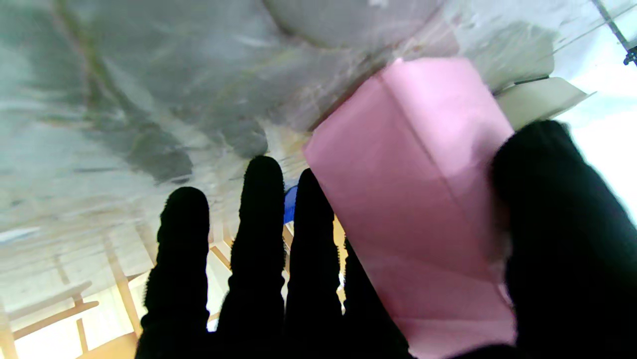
Depth estimate for the point at [488, 43], please. Give it in cm.
Answer: 11.1
Guess how far the point at [206, 185] is from the lens. Give it in cm.
Answer: 12.8
What depth would a depth sensor at the camera report for the point at [235, 96] in cm?
Answer: 6.6
